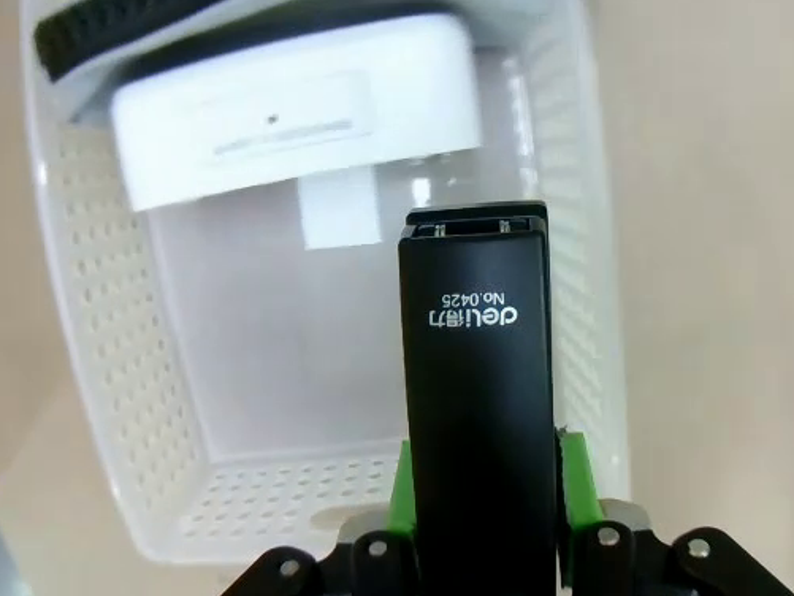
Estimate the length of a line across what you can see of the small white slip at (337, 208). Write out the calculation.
Real span ≈ 3.6 cm
Edge pixels: (301, 212), (377, 204)
Span in pixels = √((377 - 301)² + (212 - 204)²) = 76 px
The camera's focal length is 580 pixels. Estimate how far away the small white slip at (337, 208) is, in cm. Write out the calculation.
Distance from the camera = focal length × real span / span in pixels = 580 × 3.6 / 76 = 27.5 cm
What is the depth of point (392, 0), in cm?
17.9
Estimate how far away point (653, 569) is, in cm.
9.5
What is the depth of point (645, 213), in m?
0.27
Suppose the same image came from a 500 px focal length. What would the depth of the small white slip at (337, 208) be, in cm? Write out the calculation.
Distance from the camera = focal length × real span / span in pixels = 500 × 3.6 / 76 = 23.7 cm
